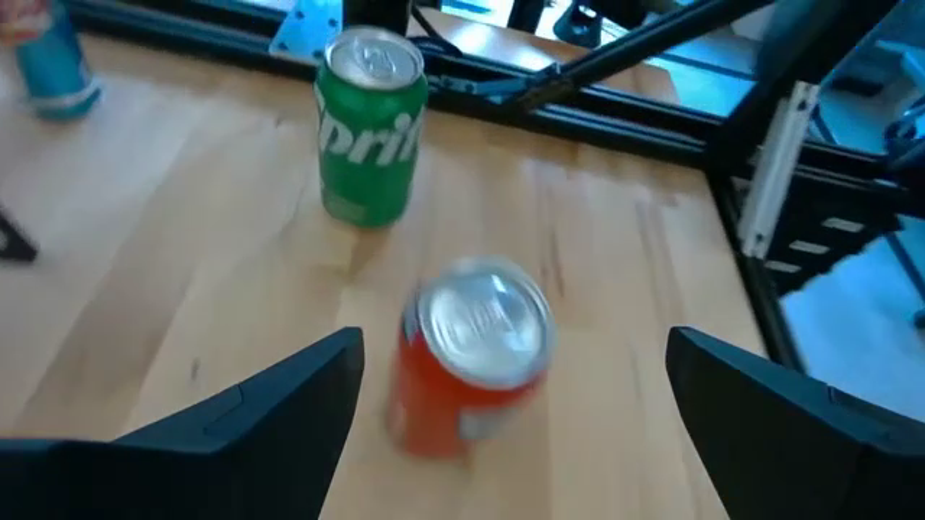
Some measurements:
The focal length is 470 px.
Which way should the slim can seen at column 36, row 31 slide to reach the farther side edge of the photo, right or left?
a) right b) left
Answer: a
To list the red can seen at column 477, row 331 after the slim can seen at column 36, row 31 when naming things across the image from one edge to the other, which edge, left or right, do you begin at?
a) left b) right
Answer: a
Tearing strips off a print of this image starting at its top, which of the red can seen at column 477, row 331 or the green can seen at column 370, row 84 is torn away first?
a) the green can b) the red can
Answer: a
